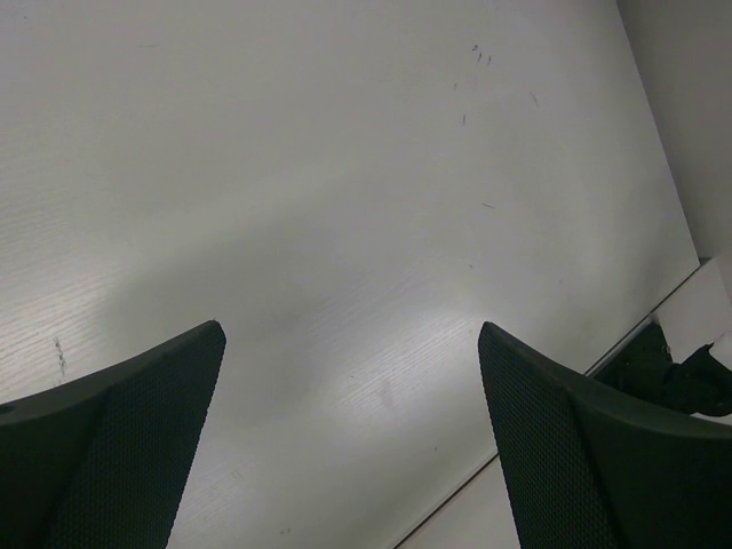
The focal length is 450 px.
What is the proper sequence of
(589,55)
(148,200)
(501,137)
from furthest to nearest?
(589,55)
(501,137)
(148,200)

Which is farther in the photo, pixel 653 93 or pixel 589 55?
pixel 653 93

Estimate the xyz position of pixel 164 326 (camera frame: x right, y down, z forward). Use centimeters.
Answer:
(-15.3, 3.6, 33.8)

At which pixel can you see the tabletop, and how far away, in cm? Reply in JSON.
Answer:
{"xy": [321, 206], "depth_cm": 40.3}

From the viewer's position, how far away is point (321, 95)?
16.10 inches

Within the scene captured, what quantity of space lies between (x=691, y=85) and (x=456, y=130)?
395 mm

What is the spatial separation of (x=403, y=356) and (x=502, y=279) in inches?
5.98

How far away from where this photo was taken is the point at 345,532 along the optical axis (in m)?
0.40

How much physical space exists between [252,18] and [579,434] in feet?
1.37

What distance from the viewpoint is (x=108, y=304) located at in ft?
1.06

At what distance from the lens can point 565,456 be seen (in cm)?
8.3

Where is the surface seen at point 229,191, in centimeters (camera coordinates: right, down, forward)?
(-11.2, -7.1, 36.6)

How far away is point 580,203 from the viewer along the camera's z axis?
0.57 metres

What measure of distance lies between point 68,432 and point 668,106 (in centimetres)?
80.6

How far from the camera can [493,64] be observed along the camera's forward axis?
51.1cm

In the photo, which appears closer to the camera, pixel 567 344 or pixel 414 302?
pixel 414 302

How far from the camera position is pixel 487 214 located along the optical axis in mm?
494

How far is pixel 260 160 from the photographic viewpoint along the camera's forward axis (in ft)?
1.24
